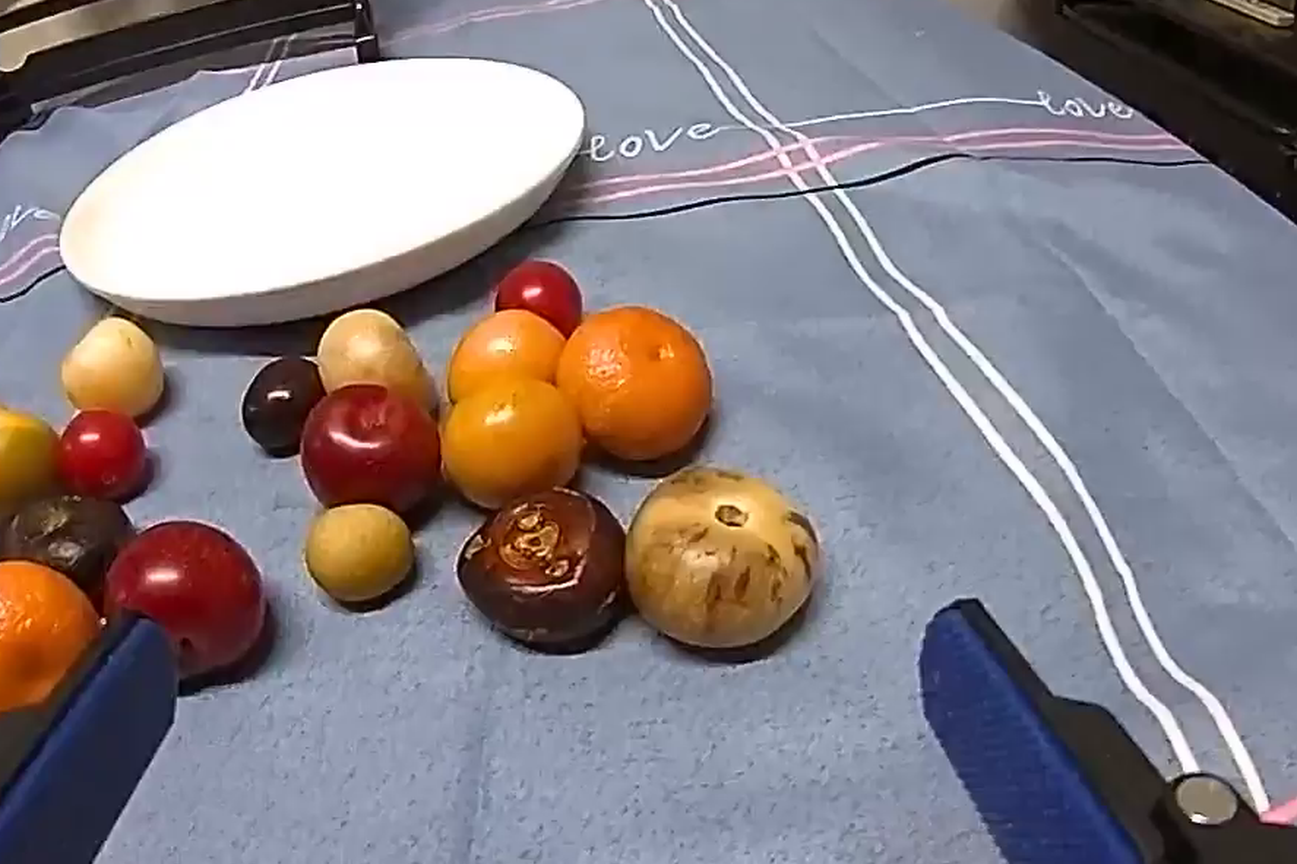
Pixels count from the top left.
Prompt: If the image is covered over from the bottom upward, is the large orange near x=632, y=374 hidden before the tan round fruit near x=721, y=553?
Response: no

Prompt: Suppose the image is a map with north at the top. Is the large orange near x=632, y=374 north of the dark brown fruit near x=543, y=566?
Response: yes

